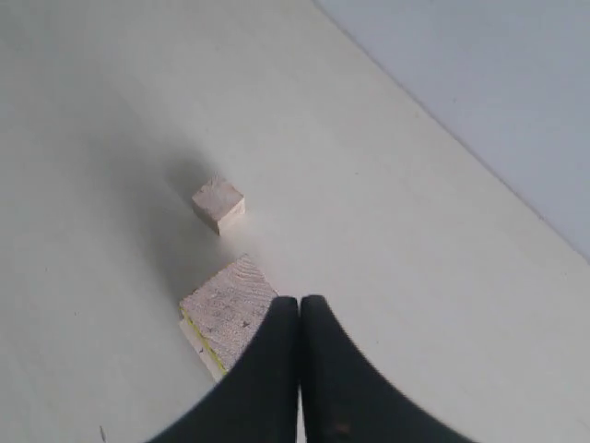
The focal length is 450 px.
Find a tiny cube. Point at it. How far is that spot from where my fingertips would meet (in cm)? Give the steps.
Where the fingertips would meet: pixel (299, 332), depth ≈ 12.0 cm
Tiny cube: pixel (219, 203), depth ≈ 45.5 cm
Ahead = object depth - fingertip depth = 45.5 - 12.0 = 33.5 cm
Right of the fingertips ≈ -7.5 cm
Down from the fingertips ≈ -3.5 cm
Distance = sqrt(ahead^2 + right^2 + down^2) = sqrt(33.5^2 + (-7.5)^2 + (-3.5)^2) = 34.5 cm
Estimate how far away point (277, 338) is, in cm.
9.3
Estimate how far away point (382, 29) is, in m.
0.547
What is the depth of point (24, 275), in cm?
46.1
